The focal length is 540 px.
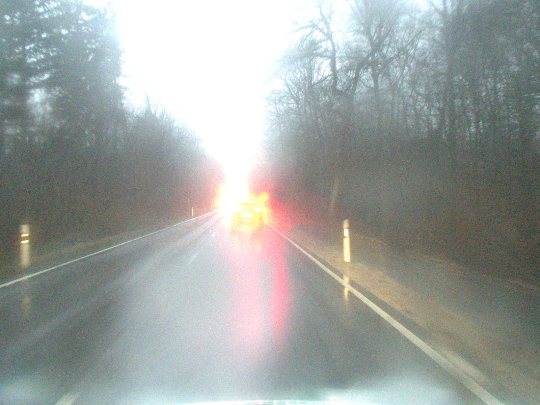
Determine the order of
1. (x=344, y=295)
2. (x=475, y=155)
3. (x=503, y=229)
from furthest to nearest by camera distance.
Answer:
(x=475, y=155) → (x=503, y=229) → (x=344, y=295)

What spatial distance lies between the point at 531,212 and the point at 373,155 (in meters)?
22.4

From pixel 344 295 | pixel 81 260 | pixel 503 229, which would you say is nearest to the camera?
pixel 344 295

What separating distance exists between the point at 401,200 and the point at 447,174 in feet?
19.6

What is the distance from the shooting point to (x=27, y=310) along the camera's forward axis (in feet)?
45.1

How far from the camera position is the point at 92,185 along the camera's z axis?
159 feet

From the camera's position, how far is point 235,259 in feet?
90.3

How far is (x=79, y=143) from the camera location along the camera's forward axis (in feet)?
123

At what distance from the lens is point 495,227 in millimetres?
19029

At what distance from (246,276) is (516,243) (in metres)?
13.8

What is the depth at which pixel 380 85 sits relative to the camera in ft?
108

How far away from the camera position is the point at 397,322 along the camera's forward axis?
7.22m

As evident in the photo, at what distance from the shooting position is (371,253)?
14.3 metres

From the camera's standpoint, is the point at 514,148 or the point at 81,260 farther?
the point at 514,148

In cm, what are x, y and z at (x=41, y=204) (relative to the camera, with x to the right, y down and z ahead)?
(-1496, 14, 3545)

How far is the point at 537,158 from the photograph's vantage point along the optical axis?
57.0 ft

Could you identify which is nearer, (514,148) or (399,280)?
(399,280)

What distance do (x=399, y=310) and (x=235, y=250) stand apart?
1974cm

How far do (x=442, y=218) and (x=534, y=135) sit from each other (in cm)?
1224

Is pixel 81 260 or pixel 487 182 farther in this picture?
pixel 487 182

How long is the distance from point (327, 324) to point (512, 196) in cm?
1383

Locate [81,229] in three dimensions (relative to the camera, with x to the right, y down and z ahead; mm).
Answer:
(-13722, 1899, 39474)

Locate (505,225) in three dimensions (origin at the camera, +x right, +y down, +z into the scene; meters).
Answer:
(7.81, 0.72, 18.27)
